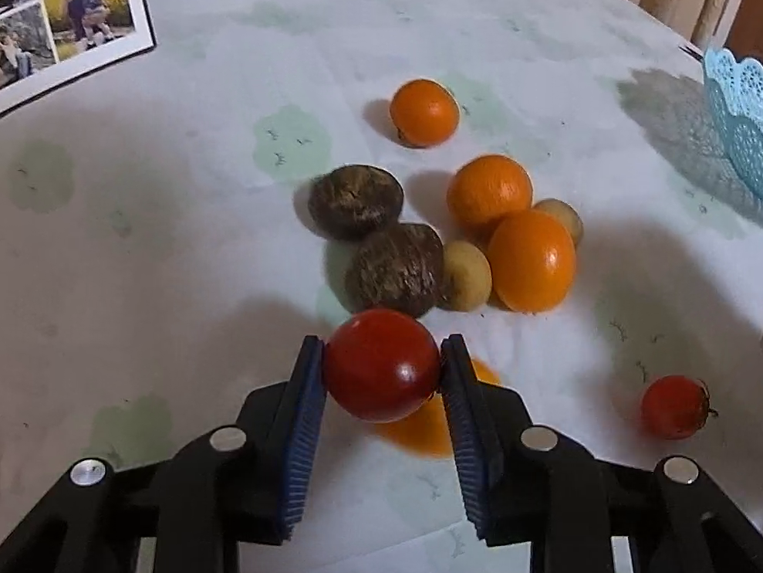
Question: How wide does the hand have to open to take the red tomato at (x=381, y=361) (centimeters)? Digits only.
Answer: 2.8

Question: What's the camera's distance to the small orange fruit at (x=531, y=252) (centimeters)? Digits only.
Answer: 17.7

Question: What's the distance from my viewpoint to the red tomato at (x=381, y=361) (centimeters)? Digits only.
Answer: 10.5

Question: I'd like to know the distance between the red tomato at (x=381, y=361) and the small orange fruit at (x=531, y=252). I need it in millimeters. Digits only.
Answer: 94

